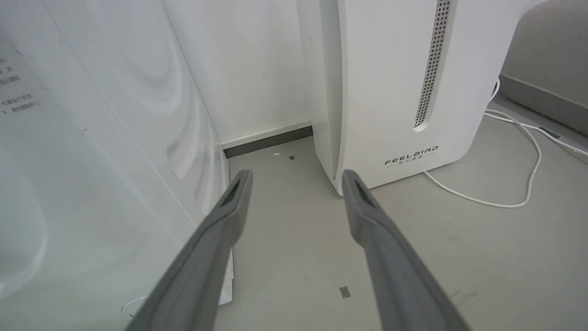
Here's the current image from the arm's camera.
**Question:** distance camera the floor @ (298, 257)
**Answer:** 513 mm

**Question:** The point at (339, 62) is it farther from camera than the point at (397, 247)?
**Answer:** yes

**Question:** Estimate how far from the lens the point at (293, 305) is.
**Answer:** 440 mm

**Question:** I need to know: is the point at (332, 83) nearer the camera than the point at (44, 124) is?
**Answer:** no

**Question:** The point at (317, 205) vs the point at (496, 287): is the first one nearer the camera?
**Answer:** no

**Question:** How far apart are the point at (496, 287) and the floor @ (298, 257) in real space, point to point?
**Answer:** 381 mm

